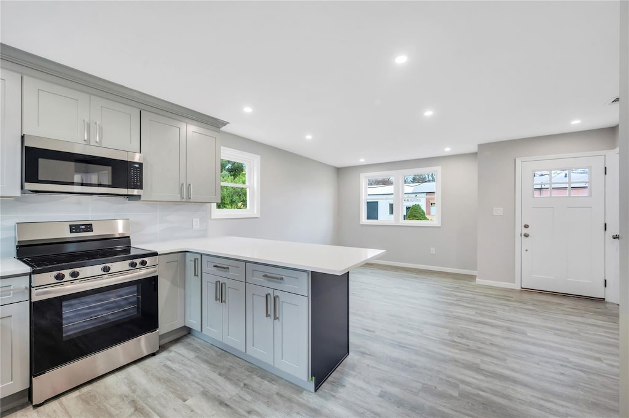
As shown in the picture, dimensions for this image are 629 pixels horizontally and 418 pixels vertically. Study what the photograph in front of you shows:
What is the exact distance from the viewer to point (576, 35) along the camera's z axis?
180 cm

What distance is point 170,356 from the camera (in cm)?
235

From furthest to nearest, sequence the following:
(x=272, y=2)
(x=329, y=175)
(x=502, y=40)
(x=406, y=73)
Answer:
(x=329, y=175), (x=406, y=73), (x=502, y=40), (x=272, y=2)

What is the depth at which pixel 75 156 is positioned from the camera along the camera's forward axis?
224 centimetres

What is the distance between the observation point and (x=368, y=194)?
666 cm

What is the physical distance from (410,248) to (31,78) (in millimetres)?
6073

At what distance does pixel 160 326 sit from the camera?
97.0 inches

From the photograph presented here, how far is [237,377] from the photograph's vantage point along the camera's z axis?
6.82 feet

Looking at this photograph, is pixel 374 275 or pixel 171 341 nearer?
pixel 171 341

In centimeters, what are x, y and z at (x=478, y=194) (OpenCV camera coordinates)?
(285, -25, 466)

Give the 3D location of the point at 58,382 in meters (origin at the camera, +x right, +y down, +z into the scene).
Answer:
(-1.78, 1.20, 1.86)

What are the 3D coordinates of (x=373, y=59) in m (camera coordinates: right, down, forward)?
(0.45, -1.16, 2.07)

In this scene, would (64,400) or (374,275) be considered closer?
(64,400)

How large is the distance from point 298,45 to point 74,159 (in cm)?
205

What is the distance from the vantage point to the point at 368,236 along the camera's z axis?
6.50 metres

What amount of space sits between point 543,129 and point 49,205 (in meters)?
5.84

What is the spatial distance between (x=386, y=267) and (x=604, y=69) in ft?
14.7

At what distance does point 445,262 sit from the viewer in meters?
5.52

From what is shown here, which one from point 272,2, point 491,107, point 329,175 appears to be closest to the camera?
point 272,2

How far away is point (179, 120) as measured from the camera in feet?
9.83

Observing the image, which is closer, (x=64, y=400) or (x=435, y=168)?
(x=64, y=400)

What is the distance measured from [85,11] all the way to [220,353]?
267 centimetres

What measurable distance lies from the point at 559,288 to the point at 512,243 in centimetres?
84
